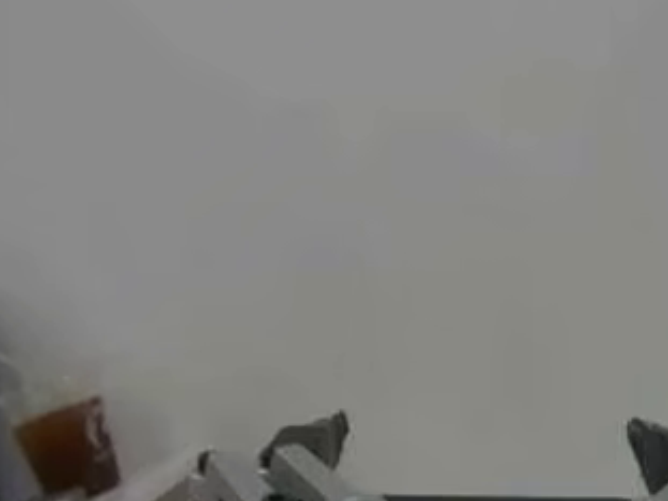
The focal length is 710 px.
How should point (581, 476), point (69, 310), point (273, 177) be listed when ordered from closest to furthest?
point (581, 476) < point (273, 177) < point (69, 310)

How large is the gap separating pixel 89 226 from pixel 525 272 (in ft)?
1.513

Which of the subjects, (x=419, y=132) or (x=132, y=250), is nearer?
(x=419, y=132)

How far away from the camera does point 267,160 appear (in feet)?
2.421

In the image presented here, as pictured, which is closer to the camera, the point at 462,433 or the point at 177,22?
the point at 462,433

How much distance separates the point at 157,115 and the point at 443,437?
43.9cm

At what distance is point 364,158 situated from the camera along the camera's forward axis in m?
0.706

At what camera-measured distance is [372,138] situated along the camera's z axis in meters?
0.702

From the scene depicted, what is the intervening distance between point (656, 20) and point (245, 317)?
1.614 ft

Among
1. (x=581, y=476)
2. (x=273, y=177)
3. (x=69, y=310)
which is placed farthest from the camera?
(x=69, y=310)

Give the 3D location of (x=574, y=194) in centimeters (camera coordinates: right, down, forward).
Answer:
(22.5, -5.3, 64.0)

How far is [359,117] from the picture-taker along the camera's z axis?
0.706 metres

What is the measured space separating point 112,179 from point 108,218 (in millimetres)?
41

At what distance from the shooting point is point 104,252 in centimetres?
79.9

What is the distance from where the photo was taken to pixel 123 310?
31.25 inches

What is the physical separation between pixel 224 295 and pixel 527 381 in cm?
32.0

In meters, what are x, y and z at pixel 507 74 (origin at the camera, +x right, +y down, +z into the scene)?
(0.165, -0.167, 0.659)

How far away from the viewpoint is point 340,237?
715mm

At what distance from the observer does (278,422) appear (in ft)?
2.432

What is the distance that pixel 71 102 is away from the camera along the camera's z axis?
80.7cm

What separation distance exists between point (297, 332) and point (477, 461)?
22.1cm

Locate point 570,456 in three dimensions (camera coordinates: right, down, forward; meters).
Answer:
(0.224, 0.197, 0.644)

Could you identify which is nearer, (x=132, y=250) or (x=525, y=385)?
(x=525, y=385)
